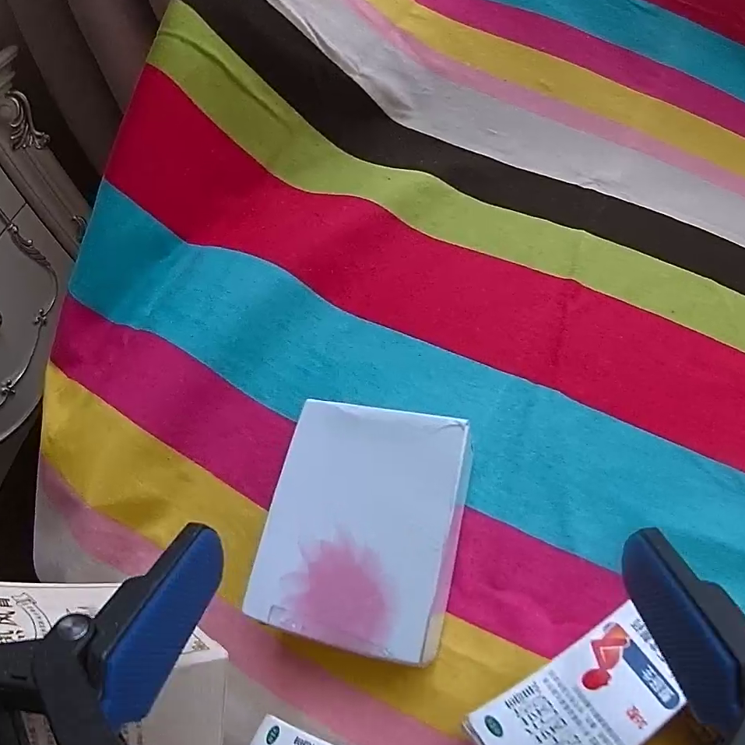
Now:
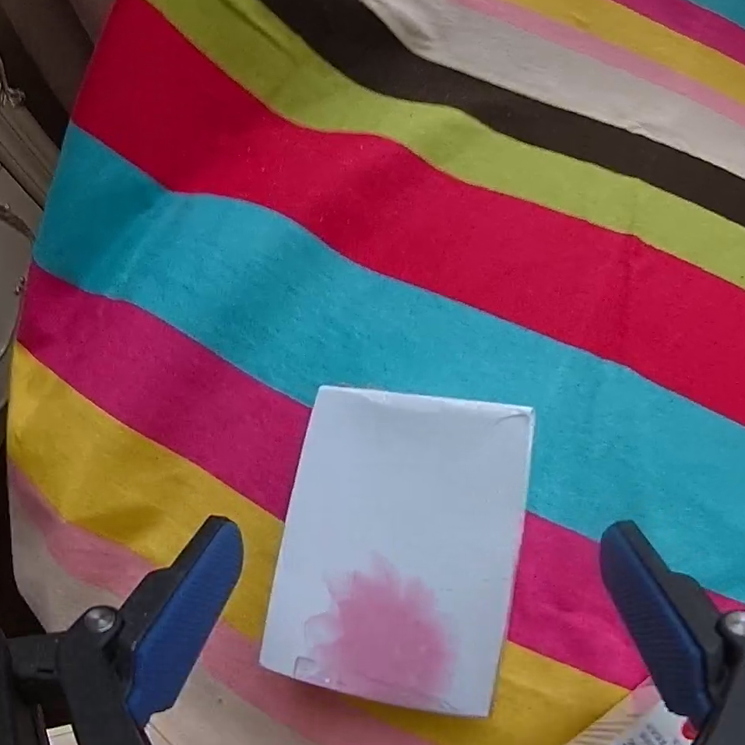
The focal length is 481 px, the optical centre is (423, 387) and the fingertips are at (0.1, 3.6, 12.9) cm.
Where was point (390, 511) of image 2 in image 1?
[348, 496]
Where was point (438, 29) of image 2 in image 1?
[416, 98]
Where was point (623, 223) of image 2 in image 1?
[564, 269]
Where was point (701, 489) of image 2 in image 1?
[621, 491]
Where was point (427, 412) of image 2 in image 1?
[386, 421]
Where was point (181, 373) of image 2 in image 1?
[191, 391]
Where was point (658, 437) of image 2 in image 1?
[583, 448]
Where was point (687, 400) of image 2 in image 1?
[611, 417]
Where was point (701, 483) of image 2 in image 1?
[621, 487]
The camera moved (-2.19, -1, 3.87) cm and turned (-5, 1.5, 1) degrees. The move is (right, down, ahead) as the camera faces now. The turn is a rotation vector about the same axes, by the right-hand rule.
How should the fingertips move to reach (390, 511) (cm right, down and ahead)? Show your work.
Match in image 1: (348, 496)
Lens distortion: small
Corrected for the turn = (348, 496) rotated by (5, -1.5, -1) degrees = (338, 454)
Disparity in y = 454 − 511 = -57 px
Pixels from centre = 454 − 387 = 67 px
Depth = (focal length × move down − pixels from centre × move ahead) ÷ disparity = (481 × (-1) − 67 × 3.87) ÷ (-57) = (-481 − 259.29) ÷ (-57) = -740.29 ÷ (-57) = 13.0 cm
Right of the camera = (x − centre x) × depth ÷ focal length = (390 − 423) × 13.0 ÷ 481 = -0.9 cm
Down from the camera = (y − centre y) × depth ÷ focal length = (511 − 387) × 13.0 ÷ 481 = 3.4 cm
Offset = (right, down, depth) − fingertips = (-0.9, 3.4, 13.0) − (0.1, 3.6, 12.9) = (-1.0, -0.2, 0.1) cm
Between the fingers? yes
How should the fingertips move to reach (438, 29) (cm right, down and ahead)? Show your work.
Match in image 1: (416, 98)
Lens distortion: too large to triangulate
Depth ≈ 18.4 cm
Right of the camera ≈ 0.7 cm
Down from the camera ≈ -17.3 cm
Offset = (right, down, depth) − fingertips = (0.7, -17.3, 18.4) − (0.1, 3.6, 12.9) = (0.6, -20.9, 5.5) cm
Between the fingers? no
